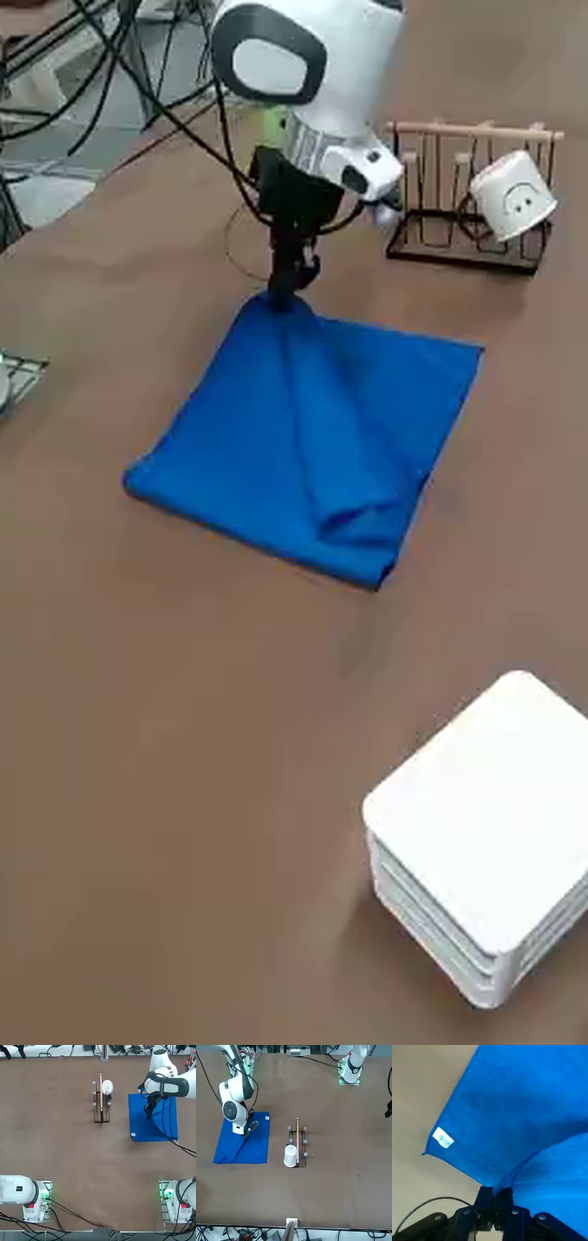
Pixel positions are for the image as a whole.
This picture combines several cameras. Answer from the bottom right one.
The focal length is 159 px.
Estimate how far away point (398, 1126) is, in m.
0.275
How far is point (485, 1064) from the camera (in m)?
0.208
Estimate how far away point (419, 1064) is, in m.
0.221
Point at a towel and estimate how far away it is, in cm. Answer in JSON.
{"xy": [546, 1106], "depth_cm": 22.1}
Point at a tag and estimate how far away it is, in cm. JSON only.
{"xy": [443, 1138], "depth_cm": 26.9}
